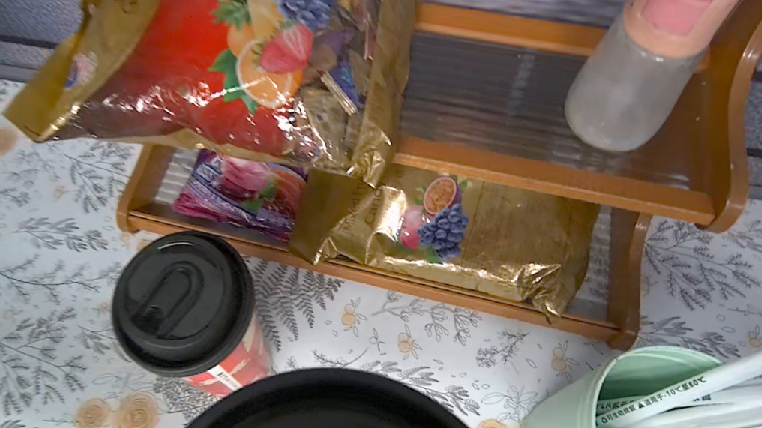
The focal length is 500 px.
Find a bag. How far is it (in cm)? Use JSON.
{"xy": [240, 47], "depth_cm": 33.3}
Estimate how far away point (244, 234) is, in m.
0.499
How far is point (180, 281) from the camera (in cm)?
30.8
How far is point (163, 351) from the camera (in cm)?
29.5
